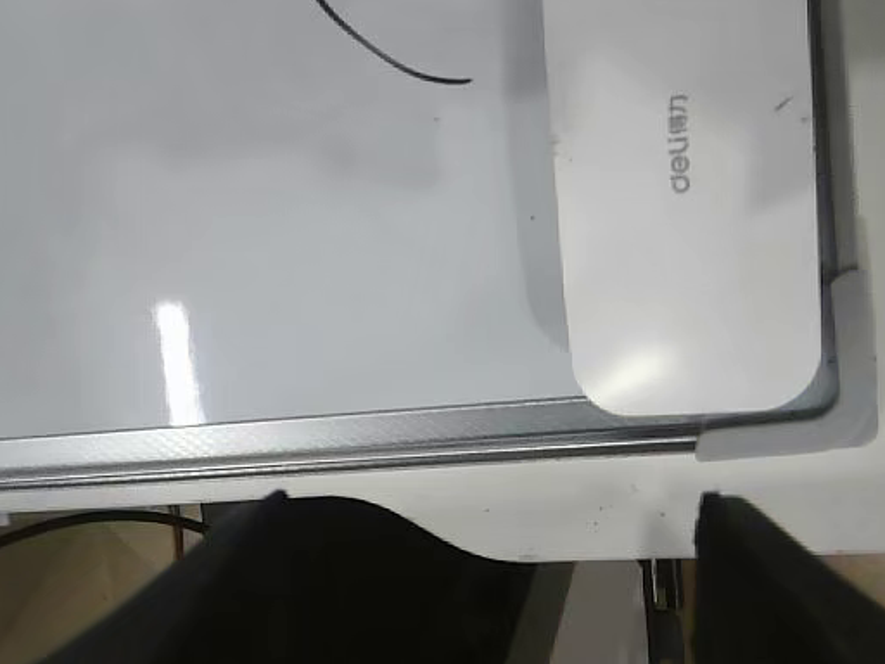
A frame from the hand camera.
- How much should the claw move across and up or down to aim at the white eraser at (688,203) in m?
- right 0.051 meters / up 0.027 meters
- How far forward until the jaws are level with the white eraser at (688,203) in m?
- 0.100 meters
